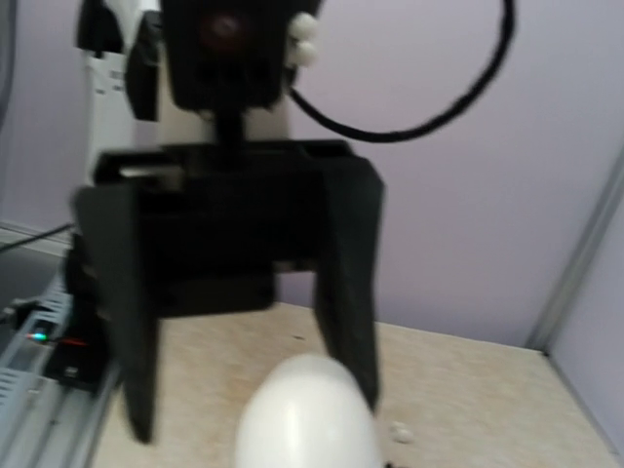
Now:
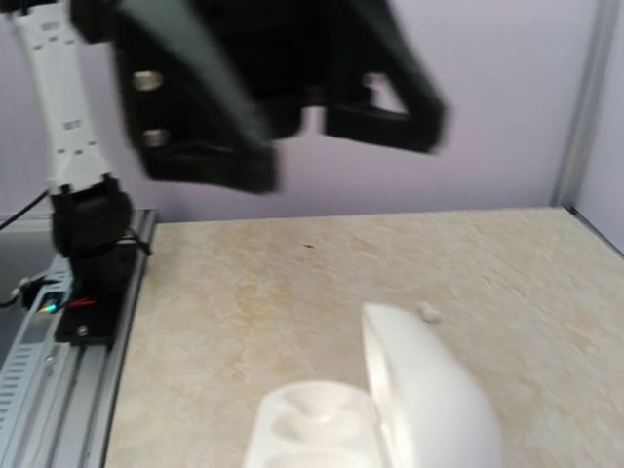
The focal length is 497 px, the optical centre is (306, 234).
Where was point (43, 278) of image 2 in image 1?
[36, 303]
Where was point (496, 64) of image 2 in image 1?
[511, 207]
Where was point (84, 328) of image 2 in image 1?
[73, 369]
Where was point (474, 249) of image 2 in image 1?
[451, 376]
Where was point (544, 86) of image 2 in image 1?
[549, 236]
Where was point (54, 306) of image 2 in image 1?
[42, 336]
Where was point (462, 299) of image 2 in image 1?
[433, 425]
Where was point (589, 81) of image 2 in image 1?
[591, 240]
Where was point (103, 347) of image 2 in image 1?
[87, 393]
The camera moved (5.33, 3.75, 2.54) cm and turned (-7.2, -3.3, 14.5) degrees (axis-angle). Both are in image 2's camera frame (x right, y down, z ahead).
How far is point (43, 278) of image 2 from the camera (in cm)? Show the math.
In image 1: (36, 303)
Lens distortion: too large to triangulate
Estimated depth ≈ 61.4 cm
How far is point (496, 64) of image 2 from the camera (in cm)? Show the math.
In image 1: (511, 207)
Lens distortion: too large to triangulate
Estimated depth ≈ 74.8 cm
